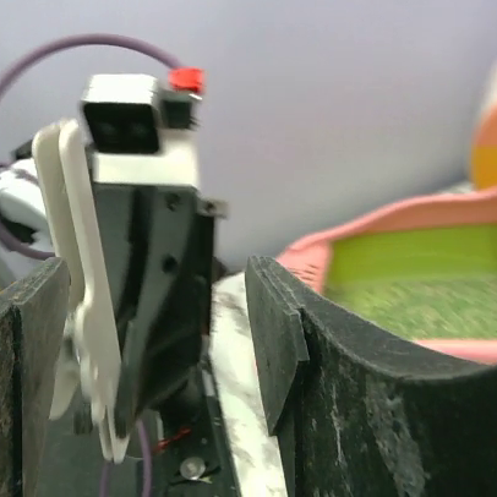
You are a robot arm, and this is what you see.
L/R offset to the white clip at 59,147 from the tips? 34 mm to the left.
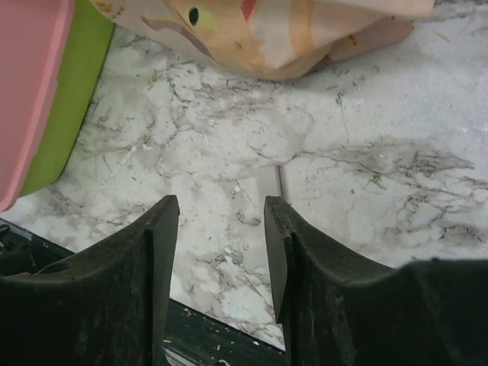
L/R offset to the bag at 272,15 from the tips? 30 mm to the right.
